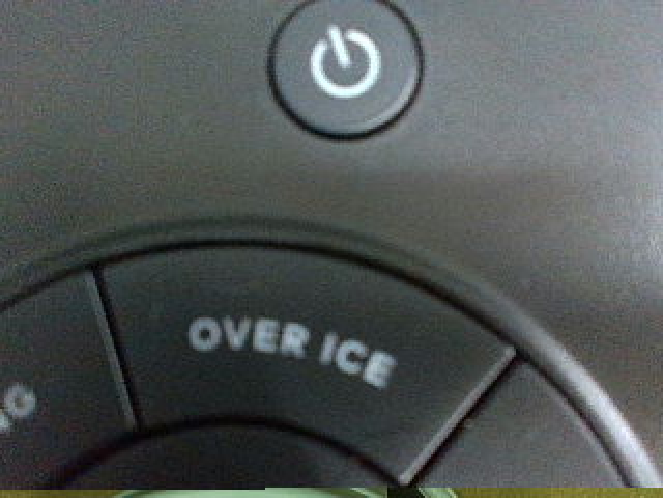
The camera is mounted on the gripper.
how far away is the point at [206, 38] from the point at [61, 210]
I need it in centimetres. 2 centimetres
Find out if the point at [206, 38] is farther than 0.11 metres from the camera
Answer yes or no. no
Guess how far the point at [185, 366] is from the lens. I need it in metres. 0.05 metres
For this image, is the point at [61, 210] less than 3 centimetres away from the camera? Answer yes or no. no
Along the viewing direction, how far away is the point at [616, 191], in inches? 2 inches
